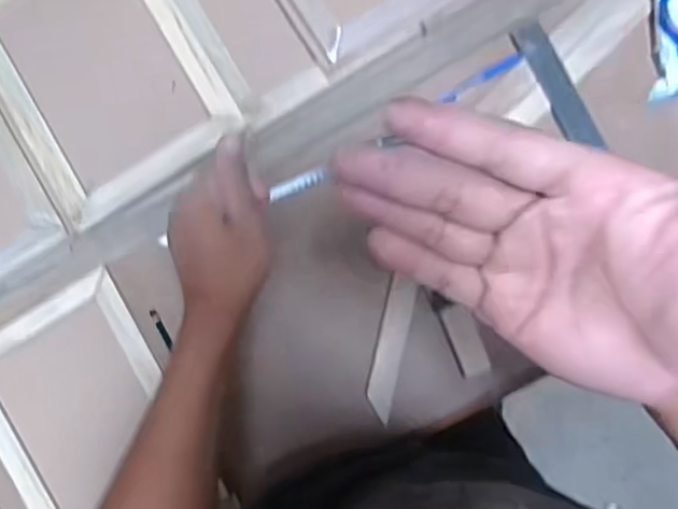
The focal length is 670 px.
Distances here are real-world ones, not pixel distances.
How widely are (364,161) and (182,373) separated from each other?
0.723ft

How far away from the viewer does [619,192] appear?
28.9 cm

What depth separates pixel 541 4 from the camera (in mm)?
779

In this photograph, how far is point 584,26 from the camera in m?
0.783

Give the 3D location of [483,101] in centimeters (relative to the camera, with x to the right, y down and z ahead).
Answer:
(13.2, -14.0, 74.0)

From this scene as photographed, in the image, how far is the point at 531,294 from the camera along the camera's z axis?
320mm

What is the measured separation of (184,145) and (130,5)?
0.535 ft

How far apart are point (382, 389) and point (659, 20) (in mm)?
444

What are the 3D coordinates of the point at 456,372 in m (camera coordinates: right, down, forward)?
(0.111, 0.123, 0.683)

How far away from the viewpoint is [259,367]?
0.697 m

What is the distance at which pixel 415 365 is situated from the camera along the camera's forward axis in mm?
686

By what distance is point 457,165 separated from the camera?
0.288 metres

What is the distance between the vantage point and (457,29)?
2.549ft

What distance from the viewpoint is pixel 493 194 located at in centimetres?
29.3

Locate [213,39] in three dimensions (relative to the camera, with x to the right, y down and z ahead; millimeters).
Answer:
(-138, -217, 741)

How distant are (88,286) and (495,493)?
1.516ft
